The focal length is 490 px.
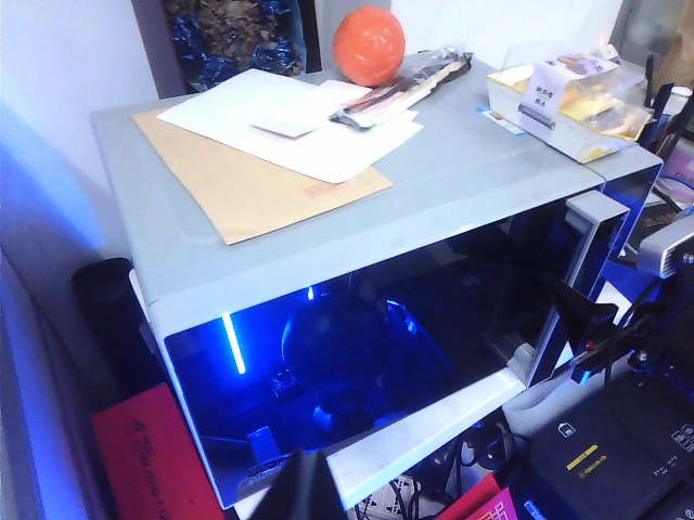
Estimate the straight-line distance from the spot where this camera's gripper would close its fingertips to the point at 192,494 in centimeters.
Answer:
65.1

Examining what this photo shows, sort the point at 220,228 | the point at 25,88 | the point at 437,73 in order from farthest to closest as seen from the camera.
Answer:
1. the point at 25,88
2. the point at 437,73
3. the point at 220,228

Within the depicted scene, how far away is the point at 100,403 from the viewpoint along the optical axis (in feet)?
3.240

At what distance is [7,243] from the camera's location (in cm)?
74.6

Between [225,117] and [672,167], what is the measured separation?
2.473 feet

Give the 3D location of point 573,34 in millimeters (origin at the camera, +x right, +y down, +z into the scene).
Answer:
(419, -440, 957)

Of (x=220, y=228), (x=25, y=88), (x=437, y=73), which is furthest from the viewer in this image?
(x=25, y=88)

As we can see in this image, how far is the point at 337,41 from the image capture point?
49.7 cm

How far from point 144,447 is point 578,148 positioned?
664 mm

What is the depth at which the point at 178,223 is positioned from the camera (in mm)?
349

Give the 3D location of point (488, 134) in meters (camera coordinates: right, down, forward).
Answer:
(0.122, -0.117, 0.456)

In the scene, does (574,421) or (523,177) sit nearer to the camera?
(523,177)

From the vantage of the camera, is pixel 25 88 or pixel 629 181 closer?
pixel 629 181

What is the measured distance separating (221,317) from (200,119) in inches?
9.57

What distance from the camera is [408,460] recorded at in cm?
51.6

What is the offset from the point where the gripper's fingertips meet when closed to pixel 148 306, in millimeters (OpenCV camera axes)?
(-115, -11, 201)

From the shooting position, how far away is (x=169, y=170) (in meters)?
0.399

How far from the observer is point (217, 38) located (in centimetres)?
62.8

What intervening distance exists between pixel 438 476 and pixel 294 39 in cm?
74.2

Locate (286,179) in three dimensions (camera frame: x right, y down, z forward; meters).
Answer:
(-0.055, -0.065, 0.392)

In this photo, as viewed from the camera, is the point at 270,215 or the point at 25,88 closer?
the point at 270,215

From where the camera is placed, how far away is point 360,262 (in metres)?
0.326

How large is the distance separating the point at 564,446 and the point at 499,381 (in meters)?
0.301

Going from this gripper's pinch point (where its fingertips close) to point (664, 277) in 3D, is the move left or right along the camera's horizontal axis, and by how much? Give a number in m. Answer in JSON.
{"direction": "right", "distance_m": 0.228}

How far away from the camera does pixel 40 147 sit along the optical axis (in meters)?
0.703

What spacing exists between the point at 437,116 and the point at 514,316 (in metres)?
0.223

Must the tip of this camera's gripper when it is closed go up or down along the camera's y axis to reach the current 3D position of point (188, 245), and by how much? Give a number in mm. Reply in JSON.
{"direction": "up", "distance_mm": 49}
